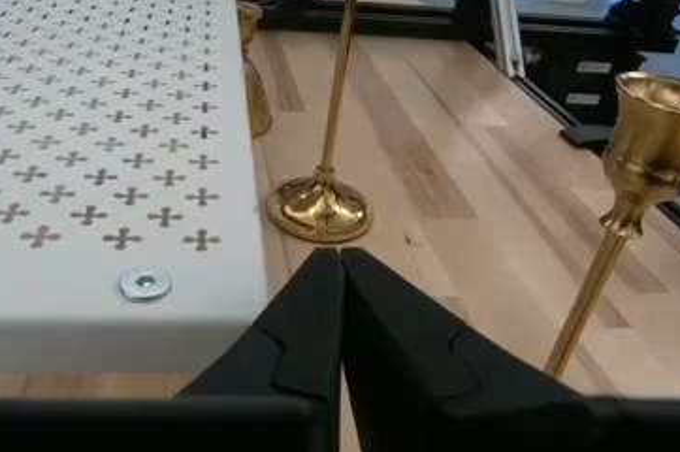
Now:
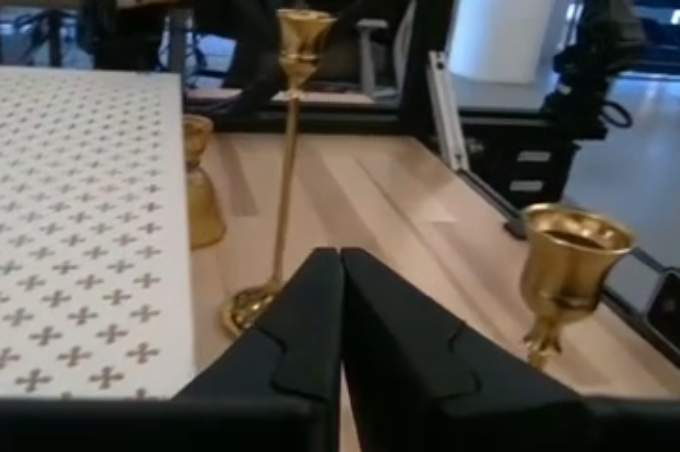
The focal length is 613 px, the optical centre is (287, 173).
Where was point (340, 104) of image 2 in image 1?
[391, 5]
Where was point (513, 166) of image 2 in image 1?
[571, 77]
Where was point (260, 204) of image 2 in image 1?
[307, 100]
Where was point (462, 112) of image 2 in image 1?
[521, 18]
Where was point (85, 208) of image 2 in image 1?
[138, 66]
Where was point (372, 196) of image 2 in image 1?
[422, 99]
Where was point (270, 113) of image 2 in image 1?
[317, 12]
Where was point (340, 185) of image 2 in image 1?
[389, 86]
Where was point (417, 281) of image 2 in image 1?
[468, 182]
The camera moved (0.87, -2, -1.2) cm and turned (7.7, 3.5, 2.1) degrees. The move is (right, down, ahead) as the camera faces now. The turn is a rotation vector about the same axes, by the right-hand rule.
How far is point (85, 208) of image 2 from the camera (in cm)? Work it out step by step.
In image 1: (138, 66)
Lens distortion: small
With the camera's turn undone = (138, 66) rotated by (-7.7, -3.5, -2.1) degrees = (98, 155)
Shift in y = 155 - 208 = -53 px
Pixels from centre = 155 - 173 = -18 px
Depth = (focal length * move down - pixels from centre * move ahead) / shift = (613 * (-2) - (-18) * (-1.2)) / (-53) = (-1226 - 21.6) / (-53) = -1247.6 / (-53) = 23.5 cm
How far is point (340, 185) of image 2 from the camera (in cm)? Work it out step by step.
In image 1: (389, 86)
Lens distortion: small
With the camera's turn undone = (389, 86) rotated by (-7.7, -3.5, -2.1) degrees = (348, 166)
Shift in y = 166 - 185 = -19 px
Pixels from centre = 166 - 173 = -7 px
Depth = (focal length * move down - pixels from centre * move ahead) / shift = (613 * (-2) - (-7) * (-1.2)) / (-19) = (-1226 - 8.4) / (-19) = -1234.4 / (-19) = 65.0 cm
